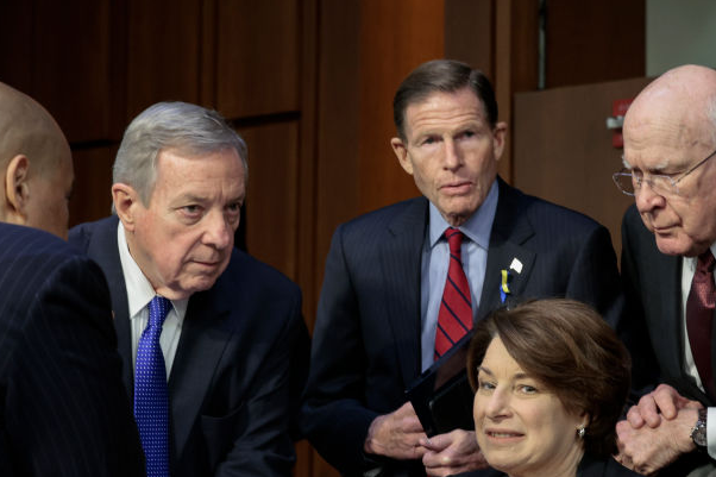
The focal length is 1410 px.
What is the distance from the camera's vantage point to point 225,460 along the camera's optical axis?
9.27 ft

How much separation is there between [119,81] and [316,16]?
1.16 metres

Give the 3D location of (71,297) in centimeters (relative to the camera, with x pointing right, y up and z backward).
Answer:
(-35, -7, -173)

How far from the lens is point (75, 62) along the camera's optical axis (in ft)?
21.4

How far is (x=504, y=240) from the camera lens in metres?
3.09

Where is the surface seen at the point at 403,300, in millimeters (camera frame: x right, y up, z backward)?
(101, -137, -3116)

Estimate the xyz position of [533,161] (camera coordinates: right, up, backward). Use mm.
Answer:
(594, 262, -4752)

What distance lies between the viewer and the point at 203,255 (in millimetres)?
2813

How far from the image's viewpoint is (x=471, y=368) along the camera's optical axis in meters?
2.61

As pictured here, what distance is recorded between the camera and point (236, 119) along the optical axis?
5.87 meters

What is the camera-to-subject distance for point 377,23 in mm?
5480

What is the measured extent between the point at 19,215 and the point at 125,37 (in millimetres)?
4413

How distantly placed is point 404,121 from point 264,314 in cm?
59

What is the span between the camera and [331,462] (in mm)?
3109

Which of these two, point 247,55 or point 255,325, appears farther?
point 247,55

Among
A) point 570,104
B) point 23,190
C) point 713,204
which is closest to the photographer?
point 23,190

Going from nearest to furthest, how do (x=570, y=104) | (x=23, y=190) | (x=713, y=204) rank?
(x=23, y=190) < (x=713, y=204) < (x=570, y=104)

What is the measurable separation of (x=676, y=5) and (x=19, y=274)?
390cm

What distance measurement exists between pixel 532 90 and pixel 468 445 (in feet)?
7.11

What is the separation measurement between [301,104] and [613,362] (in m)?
3.29

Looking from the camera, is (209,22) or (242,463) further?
(209,22)

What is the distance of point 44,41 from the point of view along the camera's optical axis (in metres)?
6.69
